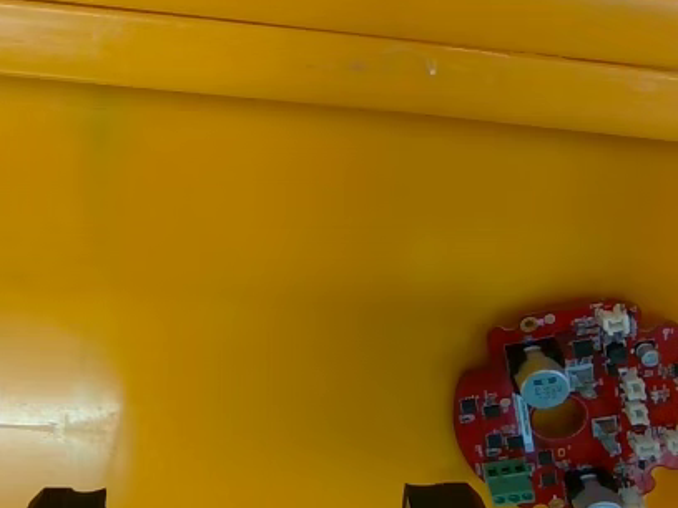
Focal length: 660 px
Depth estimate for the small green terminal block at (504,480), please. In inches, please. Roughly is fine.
around 10 in
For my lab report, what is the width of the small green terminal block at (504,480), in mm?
around 15 mm
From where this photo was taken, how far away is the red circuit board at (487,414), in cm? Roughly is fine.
around 24 cm
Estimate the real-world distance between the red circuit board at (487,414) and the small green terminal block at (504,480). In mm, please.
around 27 mm
